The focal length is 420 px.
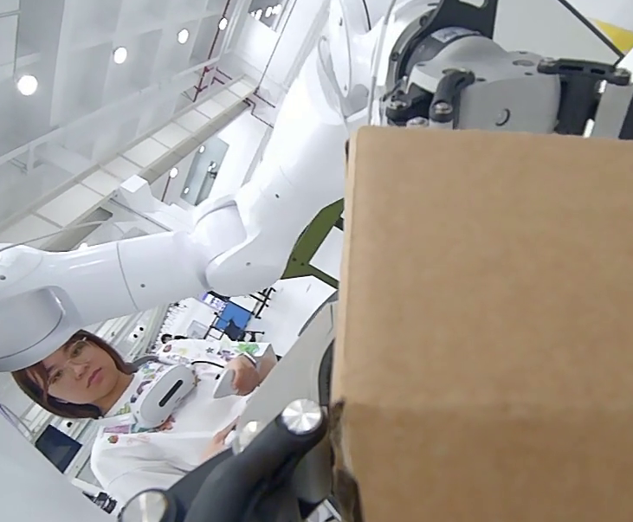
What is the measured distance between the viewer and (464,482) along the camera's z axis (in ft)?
0.159

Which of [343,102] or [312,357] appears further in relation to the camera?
[343,102]

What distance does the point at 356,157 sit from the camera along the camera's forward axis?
0.100m

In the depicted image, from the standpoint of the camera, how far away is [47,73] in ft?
15.472

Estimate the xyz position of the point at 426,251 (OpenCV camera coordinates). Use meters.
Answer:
(0.020, -0.002, 0.074)

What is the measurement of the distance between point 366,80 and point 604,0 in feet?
5.368

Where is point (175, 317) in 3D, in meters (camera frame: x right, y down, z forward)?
(-1.751, 0.684, 5.377)

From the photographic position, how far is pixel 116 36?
5.164 m

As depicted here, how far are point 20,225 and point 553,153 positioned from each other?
6052mm

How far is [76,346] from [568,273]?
1.038 meters

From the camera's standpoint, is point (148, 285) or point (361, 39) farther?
point (148, 285)

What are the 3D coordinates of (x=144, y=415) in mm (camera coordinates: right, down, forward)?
(-367, 325, 902)

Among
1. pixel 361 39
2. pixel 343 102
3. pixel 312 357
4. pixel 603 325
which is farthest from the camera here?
pixel 343 102

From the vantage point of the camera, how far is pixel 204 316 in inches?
212.31

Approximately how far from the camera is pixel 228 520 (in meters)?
0.064

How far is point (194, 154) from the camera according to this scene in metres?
6.445

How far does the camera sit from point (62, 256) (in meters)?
0.517

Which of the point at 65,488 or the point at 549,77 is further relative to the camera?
the point at 65,488

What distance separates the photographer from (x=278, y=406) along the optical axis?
9.4 cm

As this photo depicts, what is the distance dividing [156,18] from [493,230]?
6582mm

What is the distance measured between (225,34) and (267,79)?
33.61 inches

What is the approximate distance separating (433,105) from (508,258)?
5.66 inches

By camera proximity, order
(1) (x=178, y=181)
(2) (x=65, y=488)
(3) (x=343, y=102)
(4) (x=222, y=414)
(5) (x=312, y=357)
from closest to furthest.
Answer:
(5) (x=312, y=357), (3) (x=343, y=102), (2) (x=65, y=488), (4) (x=222, y=414), (1) (x=178, y=181)
